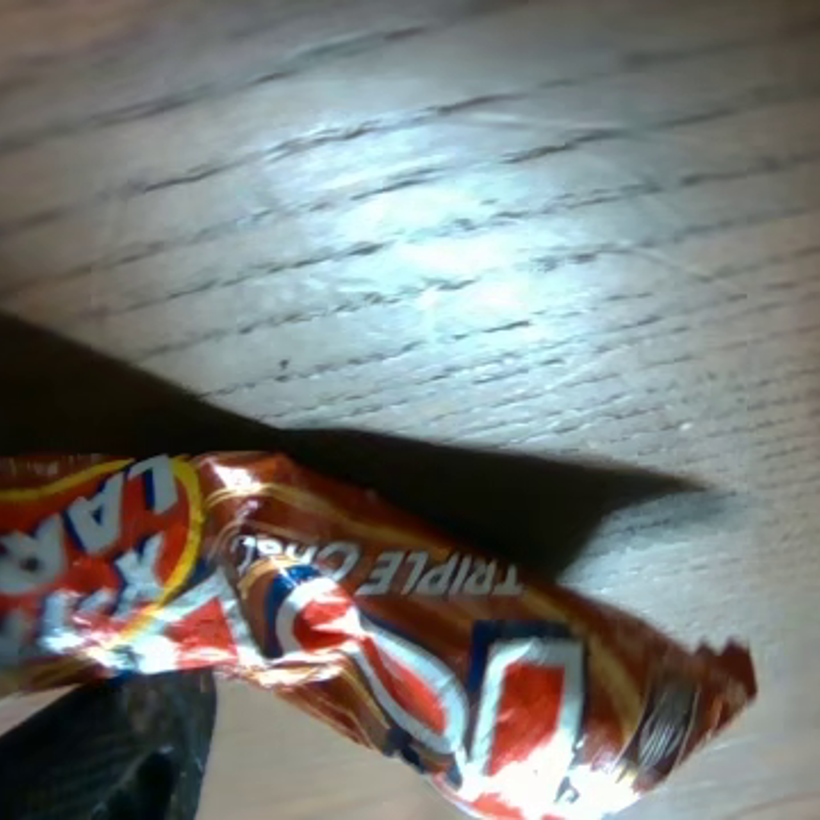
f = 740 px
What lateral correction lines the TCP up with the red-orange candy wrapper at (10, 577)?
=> 0.04 metres left
